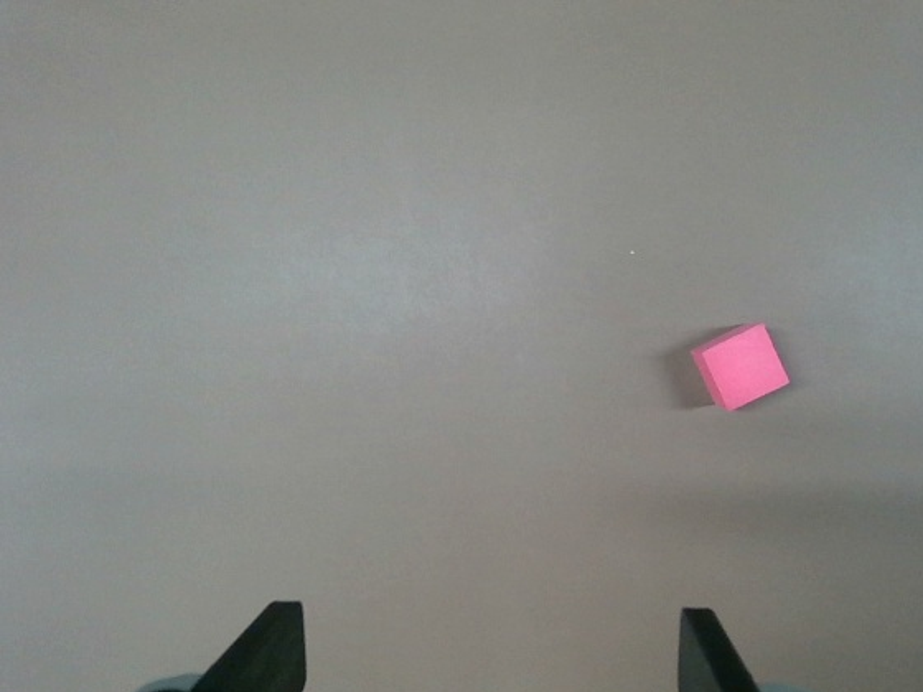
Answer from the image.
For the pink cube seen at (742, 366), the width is 7 cm.
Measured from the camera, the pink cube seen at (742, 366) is 56 cm away.
